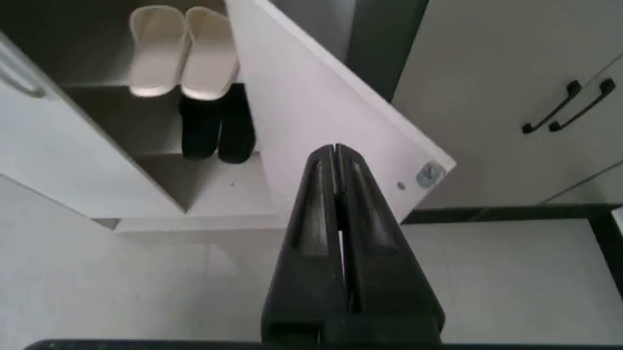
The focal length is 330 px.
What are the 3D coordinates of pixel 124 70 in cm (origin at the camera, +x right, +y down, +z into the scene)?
(-31.3, -17.5, 53.6)

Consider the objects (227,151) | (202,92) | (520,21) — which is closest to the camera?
(520,21)

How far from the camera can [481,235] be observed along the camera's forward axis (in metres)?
1.091

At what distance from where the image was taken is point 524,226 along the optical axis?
1.103 metres

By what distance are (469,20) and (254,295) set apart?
2.919ft

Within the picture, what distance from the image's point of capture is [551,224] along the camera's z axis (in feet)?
3.633

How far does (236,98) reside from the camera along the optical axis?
0.734 m

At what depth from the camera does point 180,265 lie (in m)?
1.002

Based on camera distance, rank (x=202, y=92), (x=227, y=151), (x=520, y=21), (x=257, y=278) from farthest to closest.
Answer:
(x=257, y=278) → (x=227, y=151) → (x=202, y=92) → (x=520, y=21)

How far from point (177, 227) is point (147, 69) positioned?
64.5 cm

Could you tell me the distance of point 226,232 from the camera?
3.354 feet

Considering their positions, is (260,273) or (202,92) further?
(260,273)

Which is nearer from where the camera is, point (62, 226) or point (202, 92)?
point (202, 92)

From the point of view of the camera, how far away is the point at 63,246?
40.14 inches

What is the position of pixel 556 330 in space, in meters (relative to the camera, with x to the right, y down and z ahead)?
(0.758, 0.484, 1.008)

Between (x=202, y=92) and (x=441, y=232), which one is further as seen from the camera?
(x=441, y=232)

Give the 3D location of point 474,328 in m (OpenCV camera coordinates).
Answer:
(0.497, 0.470, 0.995)

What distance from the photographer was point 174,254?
3.318 feet

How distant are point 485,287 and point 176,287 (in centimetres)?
96.5

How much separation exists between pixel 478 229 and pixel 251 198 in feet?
2.505

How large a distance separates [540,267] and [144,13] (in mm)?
1286

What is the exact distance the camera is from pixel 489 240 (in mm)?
1086

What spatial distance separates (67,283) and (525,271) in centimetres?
143.9
